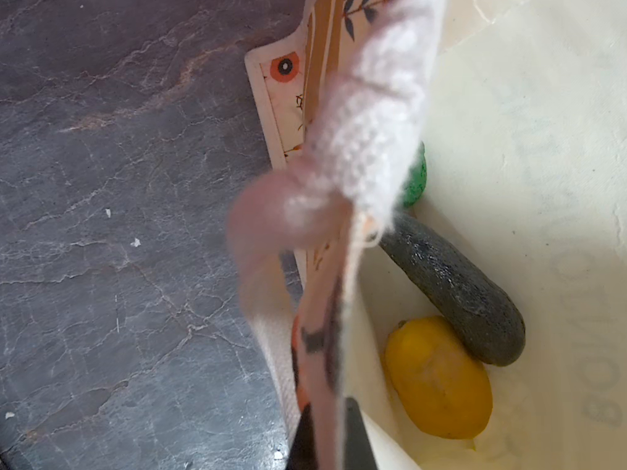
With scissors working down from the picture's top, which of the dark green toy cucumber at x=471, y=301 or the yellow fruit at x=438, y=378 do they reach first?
the dark green toy cucumber

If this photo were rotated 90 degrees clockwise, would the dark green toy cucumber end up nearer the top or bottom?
bottom

